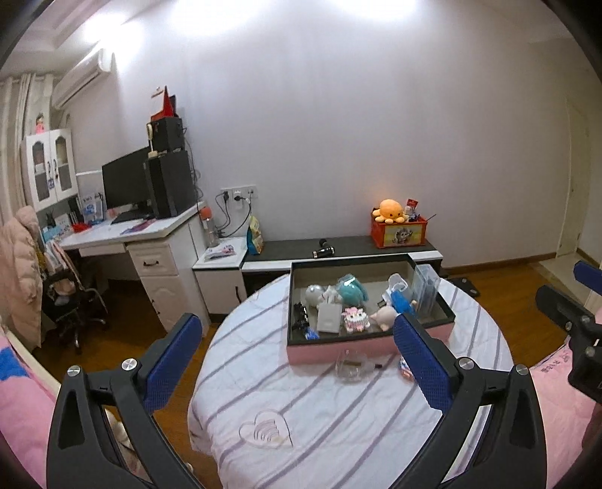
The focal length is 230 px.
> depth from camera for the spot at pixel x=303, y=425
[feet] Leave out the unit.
0.8
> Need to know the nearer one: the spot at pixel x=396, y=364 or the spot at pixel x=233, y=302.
spot at pixel x=396, y=364
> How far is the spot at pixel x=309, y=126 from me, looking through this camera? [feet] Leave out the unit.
4.1
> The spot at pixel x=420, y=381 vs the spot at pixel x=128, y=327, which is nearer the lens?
spot at pixel x=420, y=381
